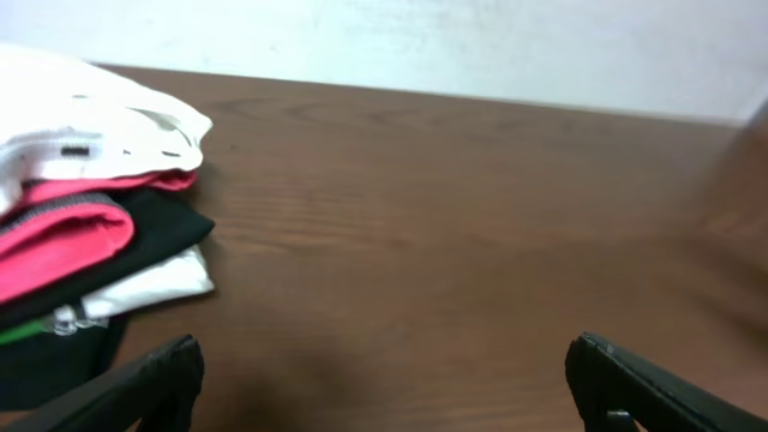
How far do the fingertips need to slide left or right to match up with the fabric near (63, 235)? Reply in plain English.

It's 15.7 cm to the left.

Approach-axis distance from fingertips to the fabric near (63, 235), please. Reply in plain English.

9.3 cm or so.

